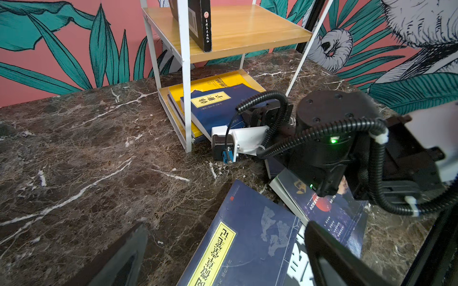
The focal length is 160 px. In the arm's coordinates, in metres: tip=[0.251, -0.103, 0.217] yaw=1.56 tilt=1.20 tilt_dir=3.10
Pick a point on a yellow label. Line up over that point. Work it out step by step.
Yellow label: pixel (213, 260)
Going straight down, the gripper lands at: (211, 267)
Error right in the image ≈ 0.003 m
Error up in the image ≈ 0.008 m
Image right, in the arm's axes = (cos(yaw), sin(yaw)) = (cos(1.56), sin(1.56)) = (0.011, 1.000)
Image up, in the arm's axes = (-sin(yaw), cos(yaw)) = (-1.000, 0.011)
Move = error right × image right + error up × image up = 0.003 × (0.011, 1.000) + 0.008 × (-1.000, 0.011) = (-0.008, 0.003) m
Goal = tip + move = (0.251, -0.103) + (-0.008, 0.003) = (0.243, -0.100) m
Length of the move = √((-0.008)² + 0.003²) = 0.009 m
Lined up before moving (within 0.02 m)? 0.009 < 0.02, so yes
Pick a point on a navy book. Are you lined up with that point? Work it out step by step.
Navy book: pixel (244, 251)
Going straight down, the gripper lands at: (211, 267)
Error right in the image ≈ 0.050 m
Error up in the image ≈ 0.019 m
Image right, in the arm's axes = (cos(yaw), sin(yaw)) = (cos(1.56), sin(1.56)) = (0.011, 1.000)
Image up, in the arm's axes = (-sin(yaw), cos(yaw)) = (-1.000, 0.011)
Move = error right × image right + error up × image up = 0.050 × (0.011, 1.000) + 0.019 × (-1.000, 0.011) = (-0.018, 0.050) m
Goal = tip + move = (0.251, -0.103) + (-0.018, 0.050) = (0.233, -0.053) m
Length of the move = √((-0.018)² + 0.050²) = 0.053 m
Lined up (within 0.02 m)? 0.053 ≥ 0.02, so no
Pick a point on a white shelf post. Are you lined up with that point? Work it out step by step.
White shelf post: pixel (318, 25)
Going straight down, the gripper lands at: (211, 267)
Error right in the image ≈ 0.191 m
Error up in the image ≈ 0.345 m
Image right, in the arm's axes = (cos(yaw), sin(yaw)) = (cos(1.56), sin(1.56)) = (0.011, 1.000)
Image up, in the arm's axes = (-sin(yaw), cos(yaw)) = (-1.000, 0.011)
Move = error right × image right + error up × image up = 0.191 × (0.011, 1.000) + 0.345 × (-1.000, 0.011) = (-0.343, 0.195) m
Goal = tip + move = (0.251, -0.103) + (-0.343, 0.195) = (-0.092, 0.092) m
Length of the move = √((-0.343)² + 0.195²) = 0.395 m
Lined up (within 0.02 m)? 0.395 ≥ 0.02, so no
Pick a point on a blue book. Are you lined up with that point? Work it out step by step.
Blue book: pixel (213, 104)
Going straight down, the gripper lands at: (211, 267)
Error right in the image ≈ -0.009 m
Error up in the image ≈ 0.265 m
Image right, in the arm's axes = (cos(yaw), sin(yaw)) = (cos(1.56), sin(1.56)) = (0.011, 1.000)
Image up, in the arm's axes = (-sin(yaw), cos(yaw)) = (-1.000, 0.011)
Move = error right × image right + error up × image up = -0.009 × (0.011, 1.000) + 0.265 × (-1.000, 0.011) = (-0.265, -0.006) m
Goal = tip + move = (0.251, -0.103) + (-0.265, -0.006) = (-0.014, -0.109) m
Length of the move = √((-0.265)² + (-0.006)²) = 0.265 m
Lined up (within 0.02 m)? 0.265 ≥ 0.02, so no
